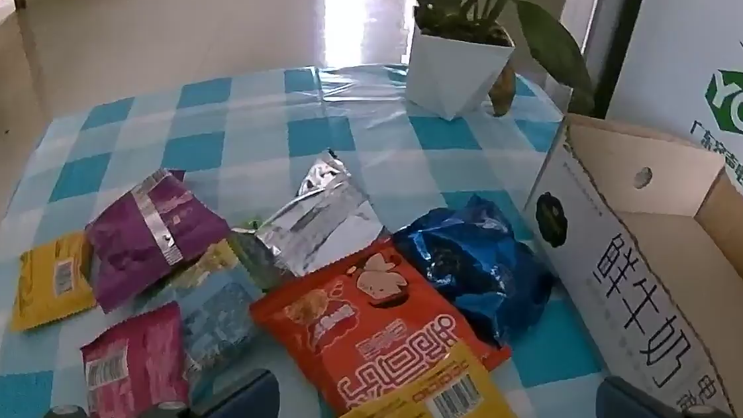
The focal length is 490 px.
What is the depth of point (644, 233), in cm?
38.0
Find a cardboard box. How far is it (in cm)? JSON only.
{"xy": [696, 303], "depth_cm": 33.7}
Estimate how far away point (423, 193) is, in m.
0.370
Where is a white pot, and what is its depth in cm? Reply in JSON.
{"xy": [449, 73], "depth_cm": 41.1}
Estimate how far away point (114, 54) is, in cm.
118.5
